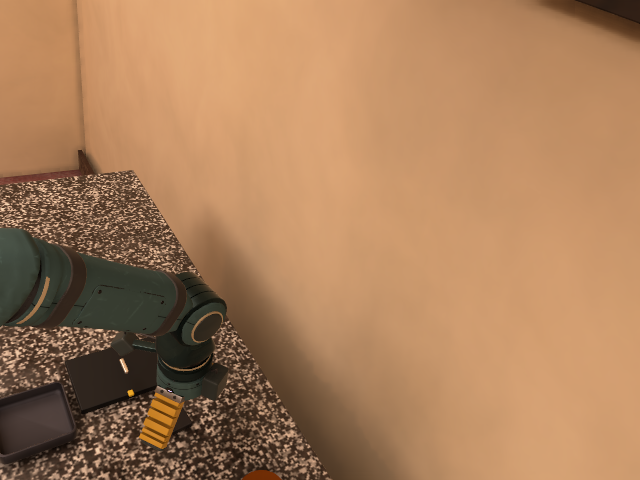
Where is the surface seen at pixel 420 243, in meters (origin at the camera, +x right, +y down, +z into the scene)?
(0.165, 0.006, 0.869)

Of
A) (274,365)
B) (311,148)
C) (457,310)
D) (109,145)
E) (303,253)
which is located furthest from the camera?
(109,145)

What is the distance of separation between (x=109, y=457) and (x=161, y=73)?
1304 mm

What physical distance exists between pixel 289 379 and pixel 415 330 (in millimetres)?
539

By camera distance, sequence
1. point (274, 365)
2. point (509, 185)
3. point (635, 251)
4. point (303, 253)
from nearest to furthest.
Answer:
point (635, 251)
point (509, 185)
point (303, 253)
point (274, 365)

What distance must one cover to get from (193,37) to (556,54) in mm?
1090

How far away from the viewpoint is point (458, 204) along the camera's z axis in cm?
78.7

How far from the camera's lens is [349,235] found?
40.44 inches

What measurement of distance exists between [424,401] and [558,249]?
1.314 feet

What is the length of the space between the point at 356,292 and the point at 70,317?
0.648 meters

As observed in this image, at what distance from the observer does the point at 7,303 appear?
0.400 m

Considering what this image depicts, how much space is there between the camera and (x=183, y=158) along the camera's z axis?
1.683 metres

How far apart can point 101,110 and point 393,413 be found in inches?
80.12

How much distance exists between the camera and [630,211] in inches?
23.09

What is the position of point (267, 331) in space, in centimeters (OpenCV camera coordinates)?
(-14.0, 24.4, 141.1)

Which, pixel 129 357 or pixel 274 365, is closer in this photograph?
pixel 129 357

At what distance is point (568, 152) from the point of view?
632mm

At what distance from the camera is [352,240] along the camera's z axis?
1022mm

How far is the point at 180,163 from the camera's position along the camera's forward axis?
1.713 m

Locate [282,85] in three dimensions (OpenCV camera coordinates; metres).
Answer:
(-0.080, -0.328, 1.124)

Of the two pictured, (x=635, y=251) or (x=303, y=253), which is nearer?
(x=635, y=251)

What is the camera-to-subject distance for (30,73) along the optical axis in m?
2.495
